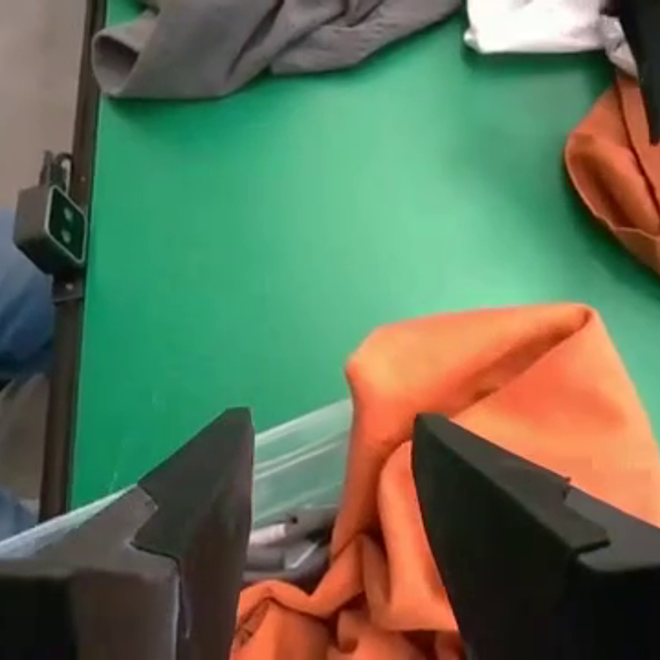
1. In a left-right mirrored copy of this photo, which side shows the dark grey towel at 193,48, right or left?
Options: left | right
right
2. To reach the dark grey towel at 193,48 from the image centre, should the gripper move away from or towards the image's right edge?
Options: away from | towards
away from
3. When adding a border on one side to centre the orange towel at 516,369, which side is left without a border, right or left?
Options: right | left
left
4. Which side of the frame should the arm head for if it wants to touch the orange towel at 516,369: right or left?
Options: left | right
right
